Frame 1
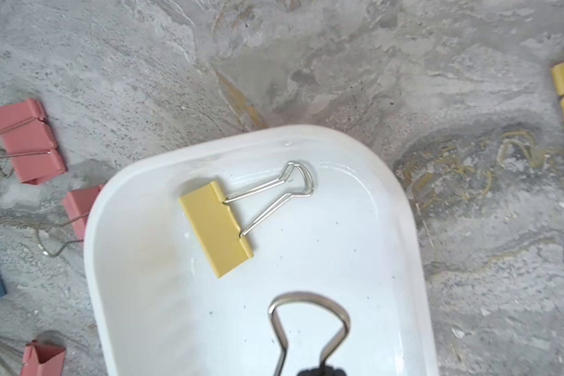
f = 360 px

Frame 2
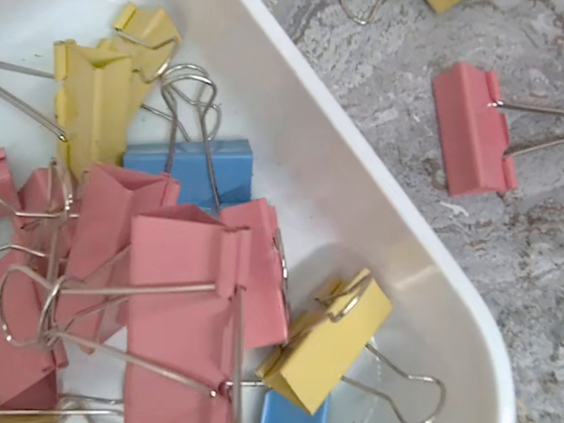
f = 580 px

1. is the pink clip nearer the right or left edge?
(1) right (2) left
1
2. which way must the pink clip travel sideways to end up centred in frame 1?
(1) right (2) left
1
